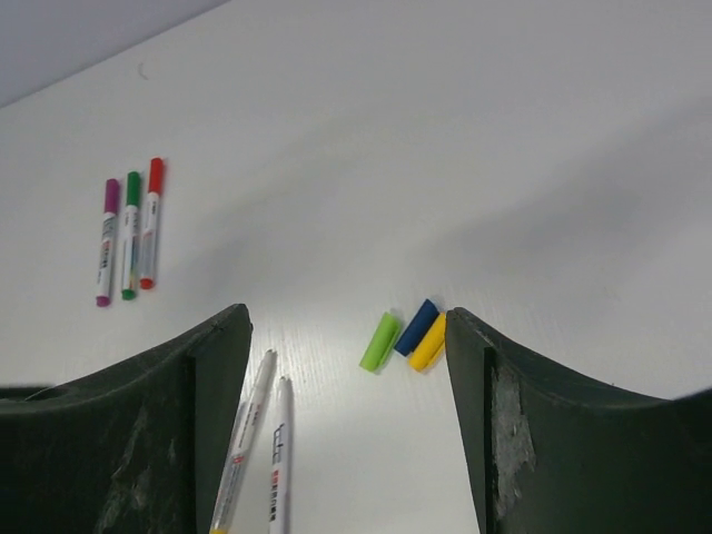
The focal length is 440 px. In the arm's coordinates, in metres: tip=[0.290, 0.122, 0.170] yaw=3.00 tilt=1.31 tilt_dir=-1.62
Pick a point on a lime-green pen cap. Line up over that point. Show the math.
Lime-green pen cap: pixel (384, 338)
Going straight down, the gripper lands at: (441, 381)
Gap right in the image ≈ -0.035 m
Gap up in the image ≈ 0.029 m
Image right, in the arm's axes = (cos(yaw), sin(yaw)) = (cos(3.00), sin(3.00)) = (-0.990, 0.141)
Image up, in the arm's axes = (-sin(yaw), cos(yaw)) = (-0.141, -0.990)
Move = gap right × image right + gap up × image up = -0.035 × (-0.990, 0.141) + 0.029 × (-0.141, -0.990) = (0.031, -0.034) m
New position = tip + move = (0.290, 0.122) + (0.031, -0.034) = (0.321, 0.088) m
Distance to move = √(0.031² + (-0.034)²) = 0.046 m
Already lined up (within 0.02 m)? 0.046 ≥ 0.02, so no
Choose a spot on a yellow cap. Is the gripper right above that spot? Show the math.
Yellow cap: pixel (426, 353)
Going straight down, the gripper lands at: (441, 381)
Gap right in the image ≈ -0.007 m
Gap up in the image ≈ 0.018 m
Image right, in the arm's axes = (cos(yaw), sin(yaw)) = (cos(3.00), sin(3.00)) = (-0.990, 0.141)
Image up, in the arm's axes = (-sin(yaw), cos(yaw)) = (-0.141, -0.990)
Move = gap right × image right + gap up × image up = -0.007 × (-0.990, 0.141) + 0.018 × (-0.141, -0.990) = (0.004, -0.019) m
New position = tip + move = (0.290, 0.122) + (0.004, -0.019) = (0.294, 0.103) m
Distance to move = √(0.004² + (-0.019)²) = 0.019 m
Lined up (within 0.02 m)? 0.019 < 0.02, so yes
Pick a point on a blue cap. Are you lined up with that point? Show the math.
Blue cap: pixel (426, 316)
Going straight down, the gripper lands at: (441, 381)
Gap right in the image ≈ -0.005 m
Gap up in the image ≈ 0.043 m
Image right, in the arm's axes = (cos(yaw), sin(yaw)) = (cos(3.00), sin(3.00)) = (-0.990, 0.141)
Image up, in the arm's axes = (-sin(yaw), cos(yaw)) = (-0.141, -0.990)
Move = gap right × image right + gap up × image up = -0.005 × (-0.990, 0.141) + 0.043 × (-0.141, -0.990) = (-0.001, -0.043) m
New position = tip + move = (0.290, 0.122) + (-0.001, -0.043) = (0.289, 0.079) m
Distance to move = √((-0.001)² + (-0.043)²) = 0.043 m
Lined up (within 0.02 m)? 0.043 ≥ 0.02, so no
